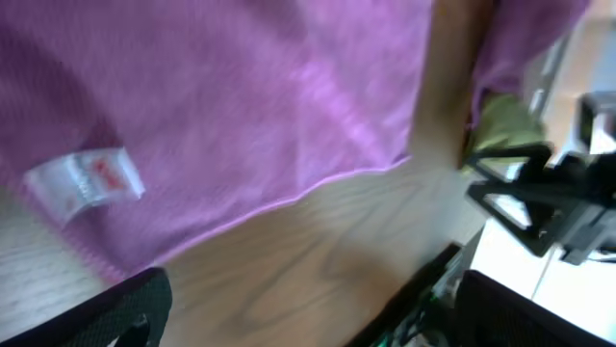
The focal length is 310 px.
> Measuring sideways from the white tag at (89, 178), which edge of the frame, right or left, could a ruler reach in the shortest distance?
Left
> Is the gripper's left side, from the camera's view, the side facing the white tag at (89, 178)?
Yes
